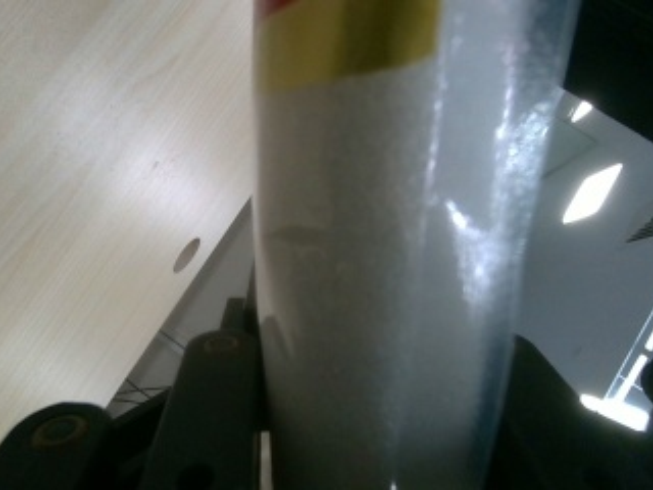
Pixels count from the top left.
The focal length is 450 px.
What's the z-distance of the point located at 372,223 from the camera in cm?
5.7
Depth of the surface at 90,274 from the viewer in cm?
29.9
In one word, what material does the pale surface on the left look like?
Wood
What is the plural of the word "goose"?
The plural of "goose" is "geese".
Quick one: depth of the surface at 25,243 in cm?
22.9
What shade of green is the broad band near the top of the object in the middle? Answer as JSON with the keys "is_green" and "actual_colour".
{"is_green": false, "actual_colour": "yellow"}
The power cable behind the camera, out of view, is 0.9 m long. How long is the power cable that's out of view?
0.9 m long
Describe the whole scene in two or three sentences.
A pale, rounded object with shiny clear plastic around it fills the middle of the view, with yellow and a bit of red at its top. Black gripper parts are at the bottom, and a light wood-look surface with a small hole is on the left. The view is tilted, with bright ceiling lights on the right.
What's the z-distance of the surface at 21,337 from the camera in cm?
26.6
